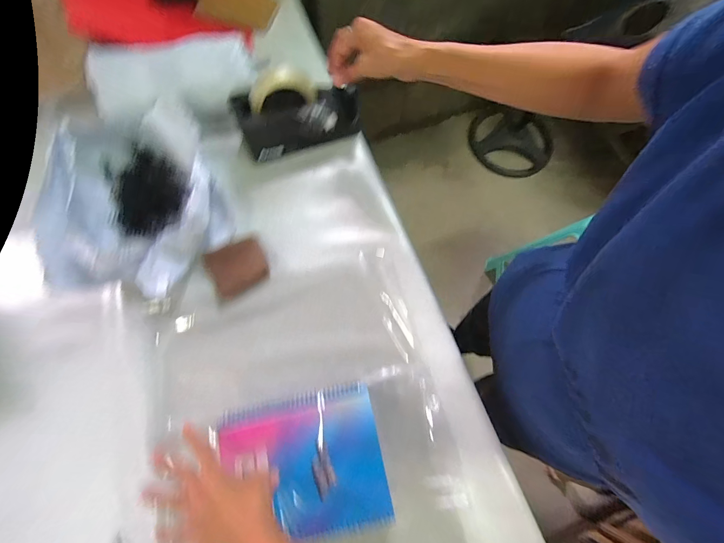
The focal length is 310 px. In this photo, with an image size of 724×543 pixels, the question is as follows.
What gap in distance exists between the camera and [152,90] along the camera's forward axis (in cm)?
50.3

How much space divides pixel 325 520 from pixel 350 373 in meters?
0.173

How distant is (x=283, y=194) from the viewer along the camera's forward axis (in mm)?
529

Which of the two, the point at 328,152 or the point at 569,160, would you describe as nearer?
the point at 328,152

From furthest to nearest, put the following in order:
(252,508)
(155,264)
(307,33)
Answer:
(307,33) → (155,264) → (252,508)

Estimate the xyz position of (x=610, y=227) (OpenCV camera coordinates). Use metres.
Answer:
(0.204, -0.036, 0.255)

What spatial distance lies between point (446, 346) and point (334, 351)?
0.571 ft

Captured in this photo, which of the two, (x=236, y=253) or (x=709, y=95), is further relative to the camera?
(x=236, y=253)

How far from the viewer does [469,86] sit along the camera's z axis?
15.15 inches

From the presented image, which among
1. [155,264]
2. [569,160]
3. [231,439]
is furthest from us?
[569,160]

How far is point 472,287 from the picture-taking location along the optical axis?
4.776ft

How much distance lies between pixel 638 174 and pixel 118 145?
0.691m

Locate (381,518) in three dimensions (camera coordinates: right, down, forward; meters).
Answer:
(0.023, 0.296, 0.371)

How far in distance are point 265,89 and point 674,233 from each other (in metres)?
0.507

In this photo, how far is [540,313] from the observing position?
38.2cm

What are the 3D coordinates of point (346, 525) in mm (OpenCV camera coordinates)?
(-18, 301, 368)

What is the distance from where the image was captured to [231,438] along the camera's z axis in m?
0.387

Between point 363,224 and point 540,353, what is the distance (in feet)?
1.059

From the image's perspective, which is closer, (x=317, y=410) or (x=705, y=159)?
(x=705, y=159)

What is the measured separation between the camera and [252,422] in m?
0.394

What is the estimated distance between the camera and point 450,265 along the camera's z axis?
1.510 metres

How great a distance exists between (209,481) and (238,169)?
1.458ft

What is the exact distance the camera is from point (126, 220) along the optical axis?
0.527 m
